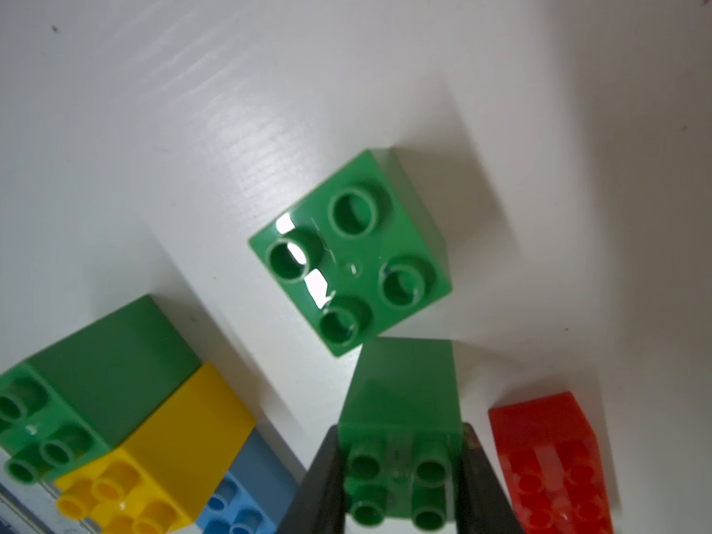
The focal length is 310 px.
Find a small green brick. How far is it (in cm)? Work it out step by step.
Location: (402, 422)
Opposite edges: (338, 431), (462, 437)
Apparent size = √((462 - 338)² + (437 - 431)²) = 124 px
Real size ≈ 3.1 cm
Depth = focal length × real size / apparent size = 310 × 3.1 / 124 = 7.8 cm
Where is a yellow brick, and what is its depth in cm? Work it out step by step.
Location: (144, 490)
Opposite edges: (132, 433), (197, 516)
Apparent size = √((197 - 132)² + (516 - 433)²) = 105 px
Real size ≈ 3.1 cm
Depth = focal length × real size / apparent size = 310 × 3.1 / 105 = 9.2 cm
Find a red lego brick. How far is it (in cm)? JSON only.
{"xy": [548, 449], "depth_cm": 10.2}
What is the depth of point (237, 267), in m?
0.106
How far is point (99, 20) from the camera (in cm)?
8.4
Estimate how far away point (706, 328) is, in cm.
10.6
